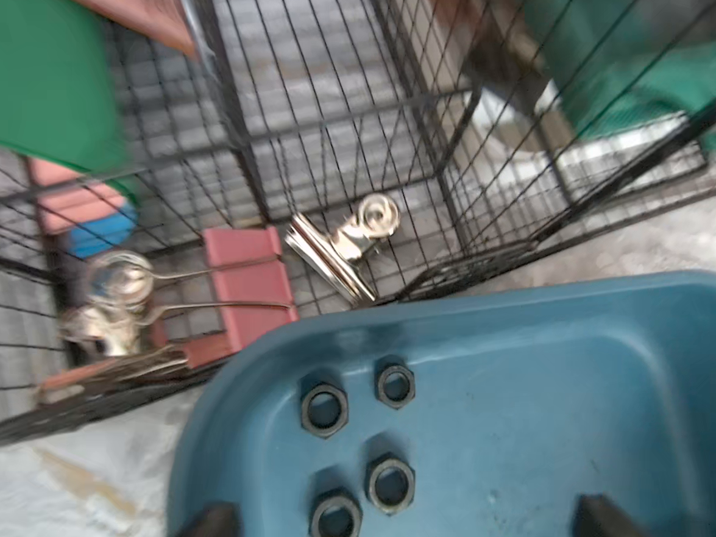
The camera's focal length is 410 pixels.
Ranking the spot at (100,324) and the silver clip at (345,245) by depth, the farther comes out as the silver clip at (345,245).
In camera coordinates, the spot at (641,489) has a depth of 18.9 cm.
The distance from the silver clip at (345,245) to the spot at (100,324) is 9.7 cm.
The distance from the camera to the spot at (476,419) is 19.0 cm.
